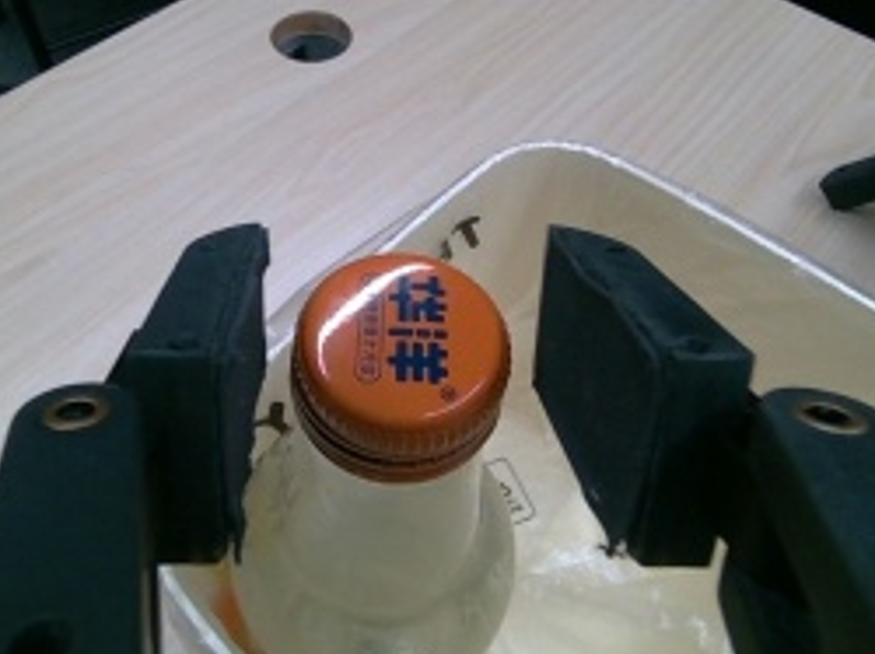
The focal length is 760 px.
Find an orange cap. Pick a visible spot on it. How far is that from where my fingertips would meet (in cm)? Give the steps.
Where the fingertips would meet: at (404, 302), depth ~ 11.4 cm
Orange cap: at (397, 337), depth ~ 9.2 cm
Ahead = object depth - fingertip depth = 9.2 - 11.4 = -2.2 cm
Right of the fingertips ~ -0.3 cm
Down from the fingertips ~ 0.3 cm
Distance = sqrt(ahead**2 + right**2 + down**2) = sqrt((-2.2)**2 + (-0.3)**2 + 0.3**2) = 2.2 cm
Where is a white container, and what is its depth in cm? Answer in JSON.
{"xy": [565, 190], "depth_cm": 21.8}
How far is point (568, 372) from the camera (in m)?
0.096
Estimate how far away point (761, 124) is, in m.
0.424
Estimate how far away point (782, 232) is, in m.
0.379
